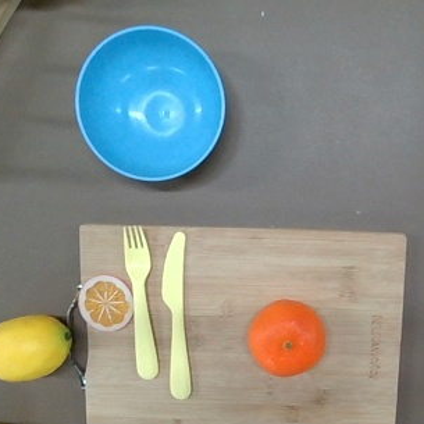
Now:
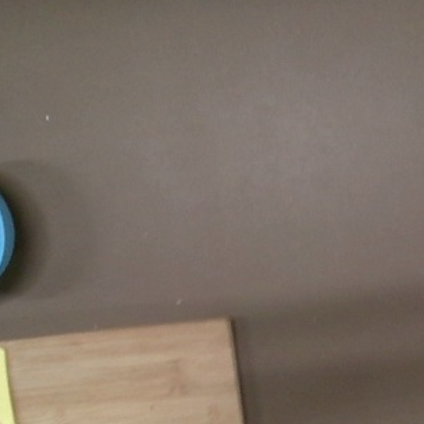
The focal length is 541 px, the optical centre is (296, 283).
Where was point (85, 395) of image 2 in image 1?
[256, 289]
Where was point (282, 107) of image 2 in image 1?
out of view
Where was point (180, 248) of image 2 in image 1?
[369, 160]
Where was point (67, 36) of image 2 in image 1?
out of view
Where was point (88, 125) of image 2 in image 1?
[301, 28]
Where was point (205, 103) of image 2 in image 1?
[417, 24]
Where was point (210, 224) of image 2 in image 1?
[402, 142]
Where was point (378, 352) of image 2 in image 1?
out of view
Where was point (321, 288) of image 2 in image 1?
out of view
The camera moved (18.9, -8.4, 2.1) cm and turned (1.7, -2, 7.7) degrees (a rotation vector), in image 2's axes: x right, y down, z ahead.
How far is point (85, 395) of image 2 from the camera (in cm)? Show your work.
Match in image 1: (256, 289)
Lens distortion: small
Without the rotation = (256, 289) rotated by (-1.7, 2, -7.7) degrees = (277, 309)
Disparity in x = 277 − 85 = 192 px
Pixels from centre = 277 − 296 = -19 px
Depth = (focal length × move right − pixels from centre × move ahead) ÷ disparity = (541 × 18.9 − (-19) × 2.1) ÷ 192 = (10224.9 − (-39.9)) ÷ 192 = 10264.8 ÷ 192 = 53.5 cm
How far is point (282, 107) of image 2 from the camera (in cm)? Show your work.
Match in image 1: out of view, so can't triangulate
Depth ≈ 50.4 cm
